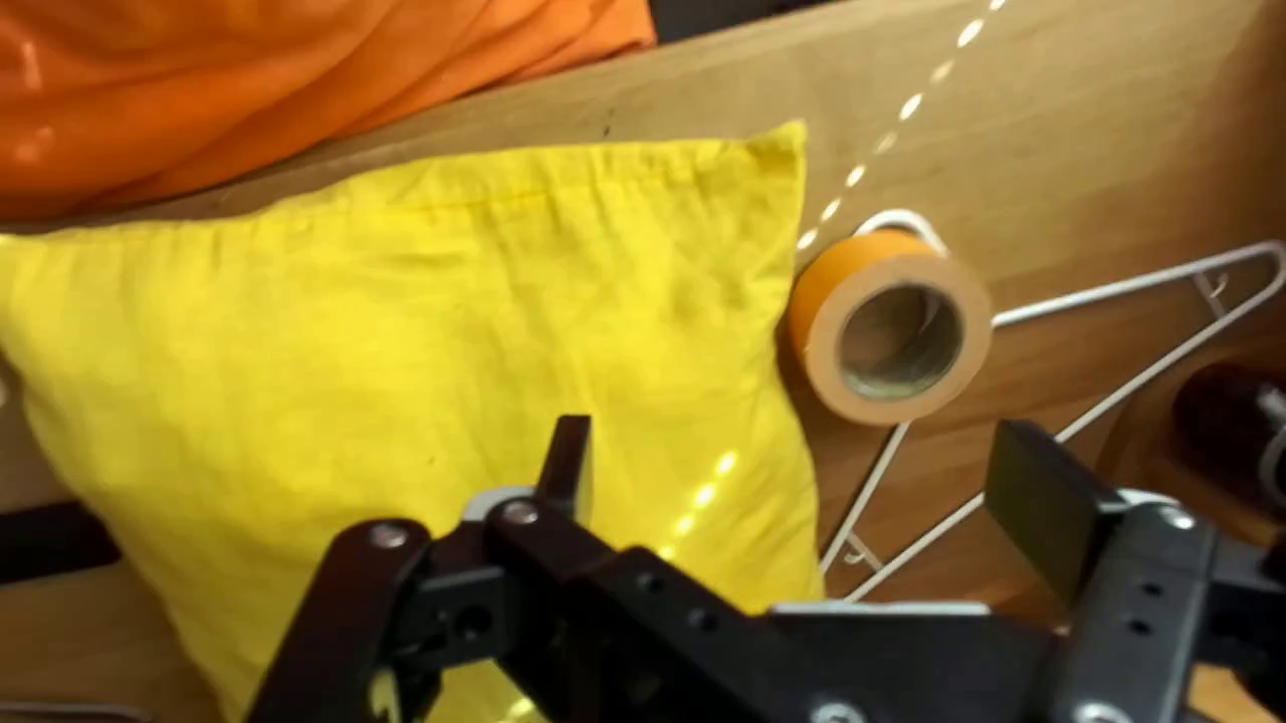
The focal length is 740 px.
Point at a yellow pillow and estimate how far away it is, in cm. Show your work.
Location: (451, 331)
Opposite edges: (70, 487), (775, 361)
Size in the image = sqrt((775 - 70)^2 + (487 - 361)^2) = 716 px
Actual size: about 37.5 cm
Distance = focal length * actual size / size in the image = 740 * 37.5 / 716 = 38.8 cm
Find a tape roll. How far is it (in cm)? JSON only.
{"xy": [823, 285], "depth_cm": 44.9}
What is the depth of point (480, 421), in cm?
39.7
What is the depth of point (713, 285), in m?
0.416
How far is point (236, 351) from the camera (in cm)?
37.2
